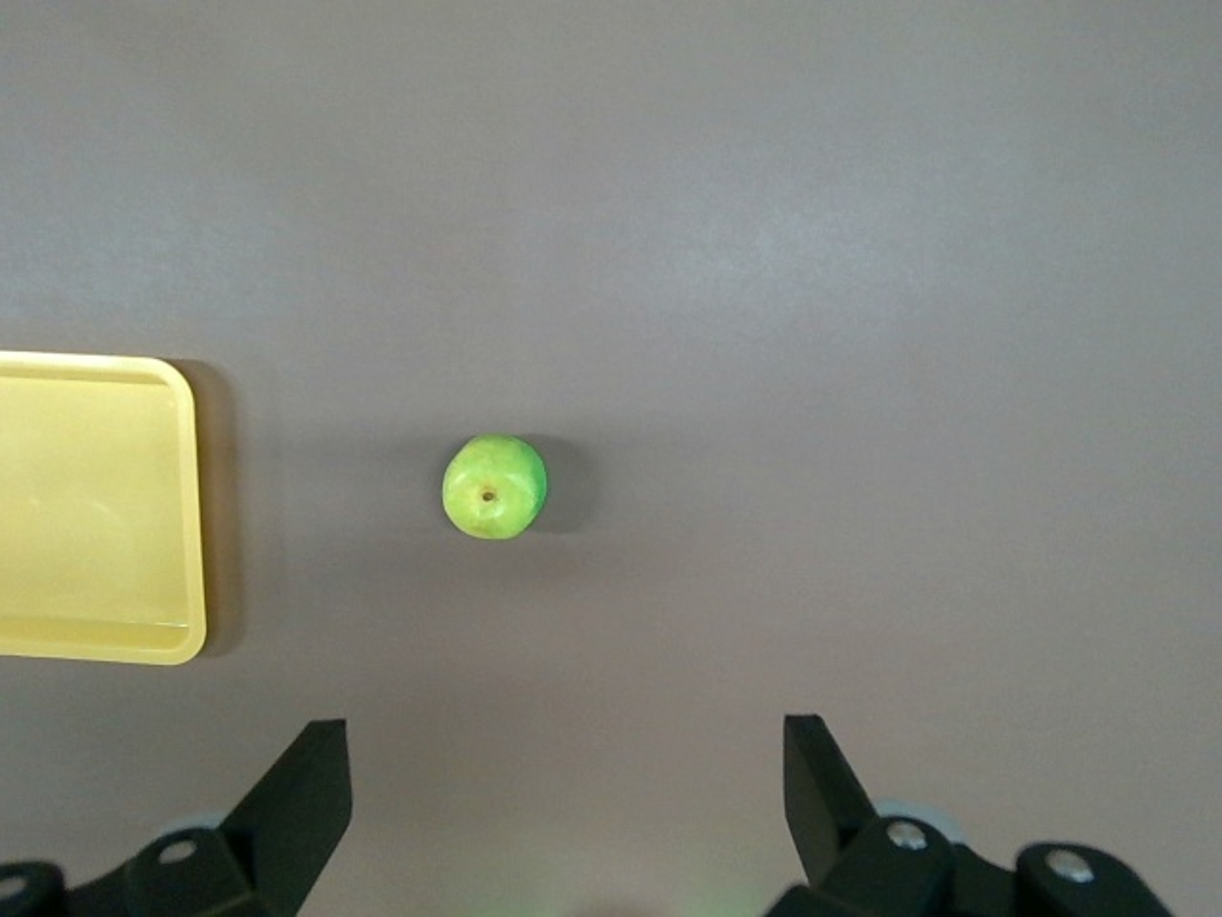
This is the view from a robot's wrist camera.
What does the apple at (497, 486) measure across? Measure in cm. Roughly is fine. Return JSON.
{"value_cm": 8}
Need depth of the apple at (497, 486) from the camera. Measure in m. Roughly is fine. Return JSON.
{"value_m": 0.55}
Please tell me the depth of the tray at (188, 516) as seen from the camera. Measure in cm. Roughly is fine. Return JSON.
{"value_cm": 61}
